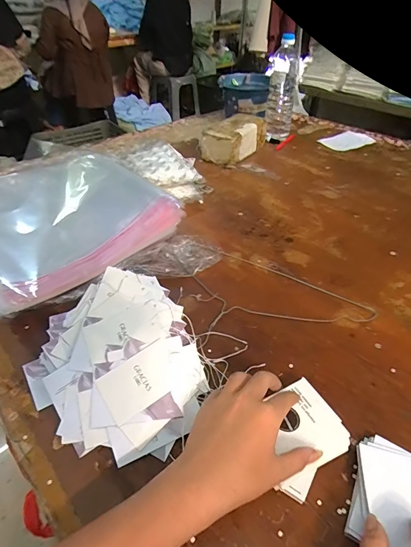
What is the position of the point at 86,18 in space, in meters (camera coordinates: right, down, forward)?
(-0.691, -1.478, 1.985)

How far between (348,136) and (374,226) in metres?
0.487

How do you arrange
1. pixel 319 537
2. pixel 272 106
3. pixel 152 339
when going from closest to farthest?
pixel 319 537 < pixel 152 339 < pixel 272 106

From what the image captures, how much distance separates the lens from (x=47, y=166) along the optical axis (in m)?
0.796

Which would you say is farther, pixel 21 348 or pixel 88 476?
pixel 21 348

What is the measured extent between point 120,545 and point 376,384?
0.334m

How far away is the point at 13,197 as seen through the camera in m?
0.781

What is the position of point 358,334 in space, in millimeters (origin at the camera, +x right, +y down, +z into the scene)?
(219, 87, 491)

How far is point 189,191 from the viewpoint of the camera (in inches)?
31.54

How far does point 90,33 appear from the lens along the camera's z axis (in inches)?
81.16

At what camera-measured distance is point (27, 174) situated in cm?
77.3

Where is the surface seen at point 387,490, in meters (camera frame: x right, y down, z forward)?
(0.171, 0.203, 0.322)

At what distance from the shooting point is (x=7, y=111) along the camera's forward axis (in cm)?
201.4

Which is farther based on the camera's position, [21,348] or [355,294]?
[355,294]

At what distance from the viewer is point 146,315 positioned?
0.449 meters

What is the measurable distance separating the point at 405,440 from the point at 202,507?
0.826 ft

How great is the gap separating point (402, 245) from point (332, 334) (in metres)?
0.285

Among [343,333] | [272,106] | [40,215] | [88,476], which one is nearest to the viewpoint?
[88,476]

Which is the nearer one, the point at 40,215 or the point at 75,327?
the point at 75,327

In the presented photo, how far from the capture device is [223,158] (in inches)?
35.51

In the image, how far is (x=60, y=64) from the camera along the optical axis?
2120 millimetres

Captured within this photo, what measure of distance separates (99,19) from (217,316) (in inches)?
90.34

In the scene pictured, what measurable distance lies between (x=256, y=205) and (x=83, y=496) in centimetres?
61.7
